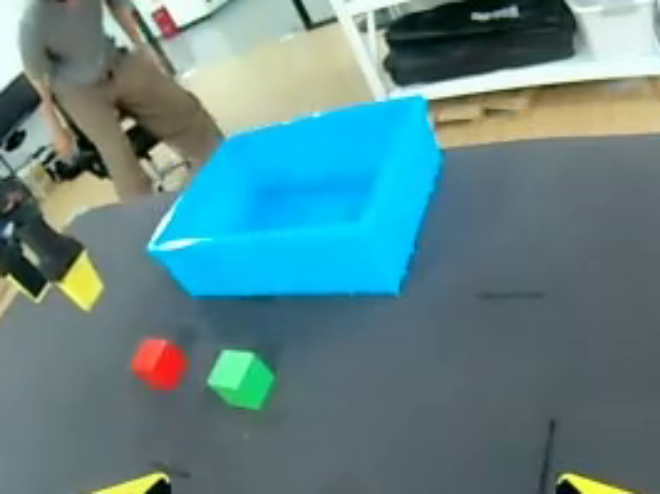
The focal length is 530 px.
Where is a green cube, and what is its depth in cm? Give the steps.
Pixel: (241, 376)
Edge pixels: (214, 365), (270, 393)
Apparent span = √((270 - 214)² + (393 - 365)²) = 63 px
Real span ≈ 4.5 cm
Depth = focal length · real span / apparent span = 530 · 4.5 / 63 = 37.9 cm
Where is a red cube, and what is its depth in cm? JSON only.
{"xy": [157, 358], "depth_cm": 40.4}
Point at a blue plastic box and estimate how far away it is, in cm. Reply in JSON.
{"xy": [306, 207], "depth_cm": 50.7}
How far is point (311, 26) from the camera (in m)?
3.443
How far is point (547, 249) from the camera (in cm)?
36.1
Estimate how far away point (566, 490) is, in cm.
10.3
